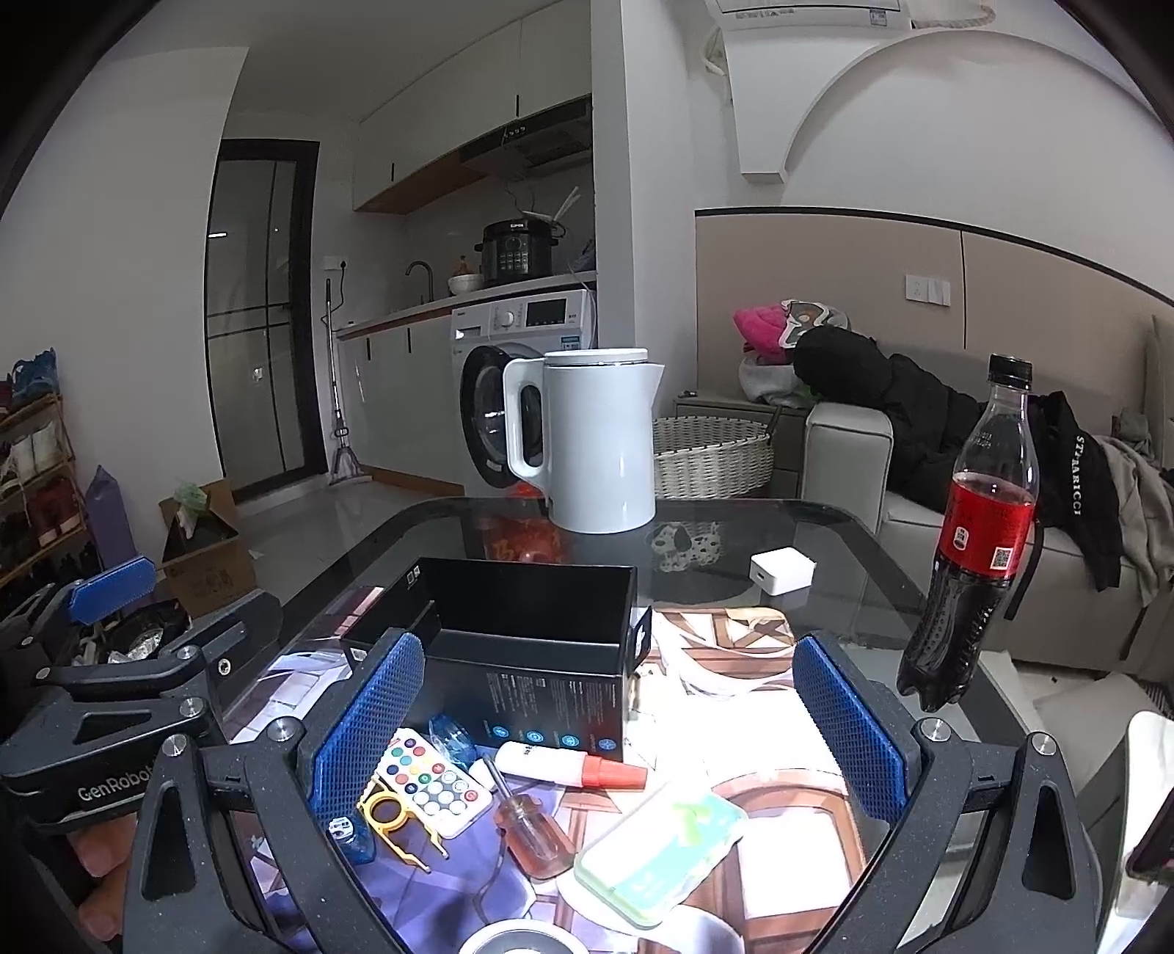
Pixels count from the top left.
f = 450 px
Suppose a depth sensor read the white kettle as exactly as far away as the red cap near column 601, row 773, and the reading for the red cap near column 601, row 773 was accurate. Was the reading for the white kettle too low or too high?
A: too low
B: too high
Answer: A
Which direction should the white kettle be pushed, away from the camera or toward the camera, so it ends up the same distance from the lens as the red cap near column 601, row 773?
A: away from the camera
B: toward the camera
Answer: B
